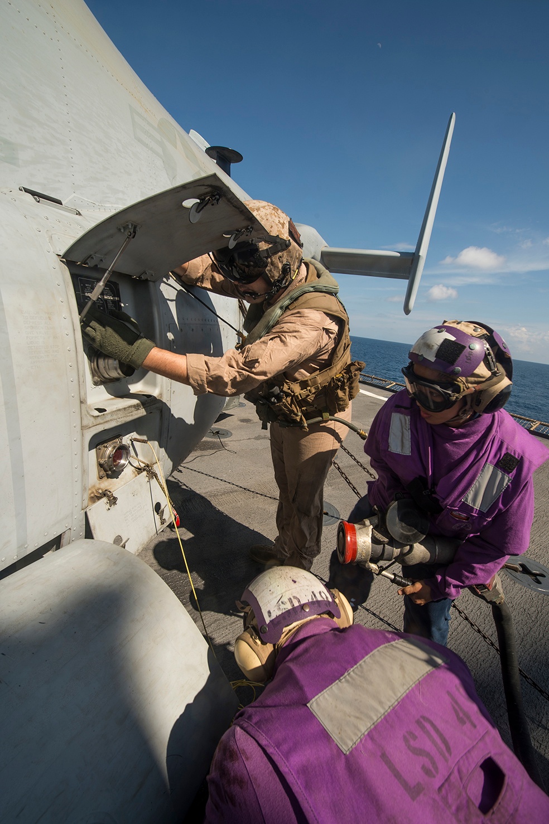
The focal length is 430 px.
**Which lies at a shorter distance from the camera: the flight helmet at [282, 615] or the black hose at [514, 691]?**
the flight helmet

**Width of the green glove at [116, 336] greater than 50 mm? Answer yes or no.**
yes

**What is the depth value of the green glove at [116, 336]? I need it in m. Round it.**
around 1.20 m

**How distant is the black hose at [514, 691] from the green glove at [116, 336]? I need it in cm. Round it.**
around 162 cm

